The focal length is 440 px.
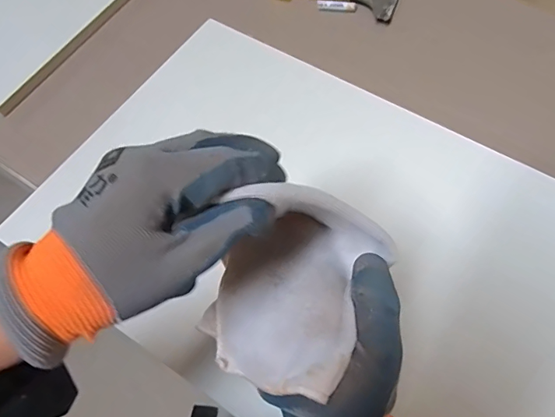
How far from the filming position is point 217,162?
0.215 metres

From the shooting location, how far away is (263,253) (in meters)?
0.338

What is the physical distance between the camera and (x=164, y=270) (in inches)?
8.02

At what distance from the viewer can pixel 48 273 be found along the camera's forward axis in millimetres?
192

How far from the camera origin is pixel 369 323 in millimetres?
275

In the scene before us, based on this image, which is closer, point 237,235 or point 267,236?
point 237,235

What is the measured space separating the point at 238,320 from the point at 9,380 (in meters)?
0.148

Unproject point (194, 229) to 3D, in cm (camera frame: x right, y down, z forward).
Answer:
(-4.0, 1.0, 21.6)

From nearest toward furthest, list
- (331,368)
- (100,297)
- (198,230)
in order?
(100,297)
(198,230)
(331,368)

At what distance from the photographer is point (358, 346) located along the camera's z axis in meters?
0.272

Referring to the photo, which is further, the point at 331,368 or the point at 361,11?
the point at 361,11

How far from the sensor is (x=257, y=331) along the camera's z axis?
12.48 inches

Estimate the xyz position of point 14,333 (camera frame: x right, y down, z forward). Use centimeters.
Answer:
(-11.1, 5.3, 18.9)

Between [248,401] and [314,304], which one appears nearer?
[314,304]

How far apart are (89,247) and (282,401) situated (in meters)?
0.164

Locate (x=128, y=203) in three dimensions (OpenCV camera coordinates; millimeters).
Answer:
(-66, -2, 199)

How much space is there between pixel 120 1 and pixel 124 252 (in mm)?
670

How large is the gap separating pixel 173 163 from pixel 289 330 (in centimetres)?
15.4

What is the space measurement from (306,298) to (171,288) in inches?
4.85

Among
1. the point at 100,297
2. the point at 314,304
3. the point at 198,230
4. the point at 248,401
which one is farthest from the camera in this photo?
the point at 248,401

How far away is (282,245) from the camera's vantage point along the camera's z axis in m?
0.336

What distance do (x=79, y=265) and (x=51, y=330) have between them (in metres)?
0.030

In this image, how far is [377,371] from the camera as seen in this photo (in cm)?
26.9
